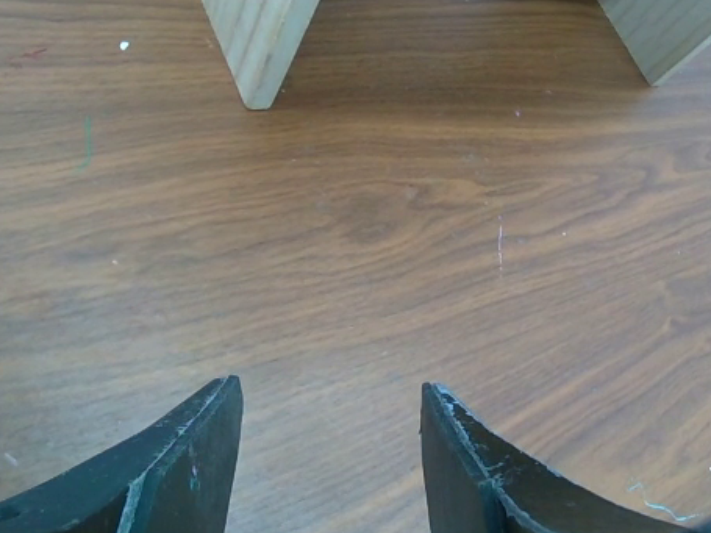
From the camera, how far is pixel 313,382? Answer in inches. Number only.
11.4

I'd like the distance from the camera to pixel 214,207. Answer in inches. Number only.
12.1

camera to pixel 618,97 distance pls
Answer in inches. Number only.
20.2

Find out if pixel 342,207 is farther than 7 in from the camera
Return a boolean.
True

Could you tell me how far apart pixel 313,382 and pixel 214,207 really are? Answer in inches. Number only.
4.0

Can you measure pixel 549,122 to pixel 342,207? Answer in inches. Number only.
8.0

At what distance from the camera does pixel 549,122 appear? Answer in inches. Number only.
18.0

